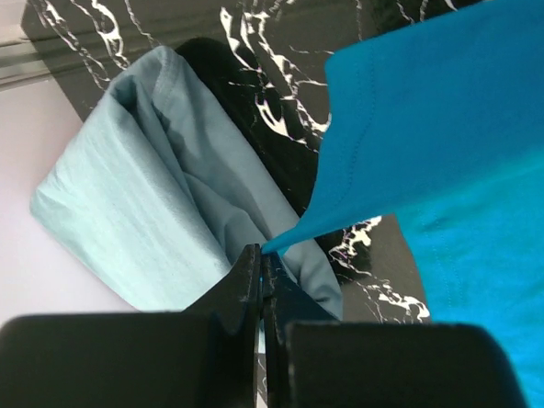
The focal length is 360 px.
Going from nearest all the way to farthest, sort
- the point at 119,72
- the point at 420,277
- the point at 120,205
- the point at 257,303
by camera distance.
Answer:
the point at 257,303 < the point at 420,277 < the point at 120,205 < the point at 119,72

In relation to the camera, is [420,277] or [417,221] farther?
[420,277]

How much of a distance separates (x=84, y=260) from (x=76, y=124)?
0.499 feet

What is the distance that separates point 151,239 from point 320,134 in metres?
0.129

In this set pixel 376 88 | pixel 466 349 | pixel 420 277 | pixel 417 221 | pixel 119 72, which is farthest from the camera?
pixel 119 72

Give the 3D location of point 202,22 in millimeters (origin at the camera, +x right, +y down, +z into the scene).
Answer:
(-41, -107, 210)

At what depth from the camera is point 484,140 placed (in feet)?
0.465

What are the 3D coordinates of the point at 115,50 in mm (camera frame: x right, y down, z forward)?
(-119, -117, 269)

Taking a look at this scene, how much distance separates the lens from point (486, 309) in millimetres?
188

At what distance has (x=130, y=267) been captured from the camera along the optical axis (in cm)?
28.5

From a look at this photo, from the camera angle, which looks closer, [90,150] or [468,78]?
[468,78]

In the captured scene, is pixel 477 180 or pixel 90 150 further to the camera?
pixel 90 150

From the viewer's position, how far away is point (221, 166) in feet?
0.761

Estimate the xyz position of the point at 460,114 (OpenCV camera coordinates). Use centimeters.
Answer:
(7.6, -3.6, 14.4)

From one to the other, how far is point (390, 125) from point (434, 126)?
1.8 centimetres

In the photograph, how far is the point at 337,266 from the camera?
9.56 inches

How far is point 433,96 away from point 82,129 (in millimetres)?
212

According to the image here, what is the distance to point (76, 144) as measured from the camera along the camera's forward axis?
243mm

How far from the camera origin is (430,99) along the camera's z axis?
0.488 feet

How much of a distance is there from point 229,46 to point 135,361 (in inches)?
8.12

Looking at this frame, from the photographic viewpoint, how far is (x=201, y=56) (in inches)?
8.79

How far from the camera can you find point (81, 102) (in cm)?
33.5

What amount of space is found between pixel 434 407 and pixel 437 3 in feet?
0.510
